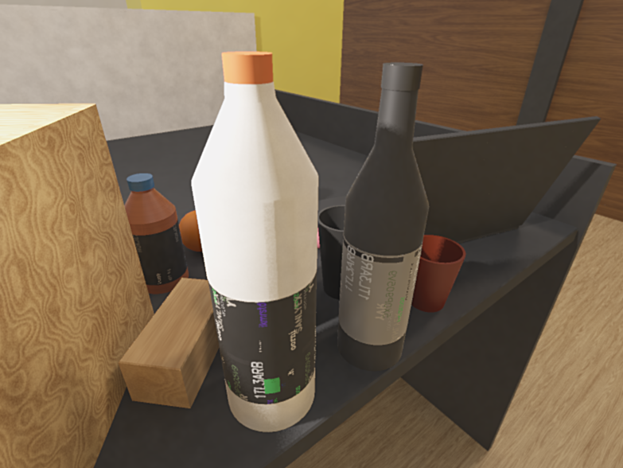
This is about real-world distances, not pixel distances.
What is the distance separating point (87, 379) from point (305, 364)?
0.598 feet

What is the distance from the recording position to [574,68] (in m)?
2.221

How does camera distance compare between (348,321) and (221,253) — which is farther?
(348,321)

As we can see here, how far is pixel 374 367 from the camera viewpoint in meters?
0.389

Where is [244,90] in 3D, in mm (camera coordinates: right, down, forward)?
(-39, -85, 213)

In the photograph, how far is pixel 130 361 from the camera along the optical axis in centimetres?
33.2

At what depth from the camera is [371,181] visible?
0.996ft

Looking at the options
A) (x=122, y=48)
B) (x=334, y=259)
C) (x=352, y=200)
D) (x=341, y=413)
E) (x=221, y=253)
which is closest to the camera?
(x=221, y=253)

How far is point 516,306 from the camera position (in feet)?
2.718

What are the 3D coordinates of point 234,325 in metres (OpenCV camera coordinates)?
(-0.058, 0.069, 0.273)

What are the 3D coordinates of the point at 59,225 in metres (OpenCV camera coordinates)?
(-0.190, -0.006, 0.271)

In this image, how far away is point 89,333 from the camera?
1.009 ft

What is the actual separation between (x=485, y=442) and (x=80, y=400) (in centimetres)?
111.1

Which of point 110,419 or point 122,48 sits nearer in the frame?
point 110,419

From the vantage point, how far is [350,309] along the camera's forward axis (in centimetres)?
36.6

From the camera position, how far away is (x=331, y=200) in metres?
0.750

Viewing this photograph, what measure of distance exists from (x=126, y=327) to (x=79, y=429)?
0.354 feet

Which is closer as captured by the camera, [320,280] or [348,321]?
[348,321]

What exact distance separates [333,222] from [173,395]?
281mm

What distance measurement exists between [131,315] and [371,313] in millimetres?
259

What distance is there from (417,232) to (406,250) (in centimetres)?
1.8

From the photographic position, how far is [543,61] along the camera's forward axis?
2299 millimetres

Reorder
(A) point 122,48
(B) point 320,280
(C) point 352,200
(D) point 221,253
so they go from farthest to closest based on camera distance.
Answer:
(A) point 122,48 → (B) point 320,280 → (C) point 352,200 → (D) point 221,253
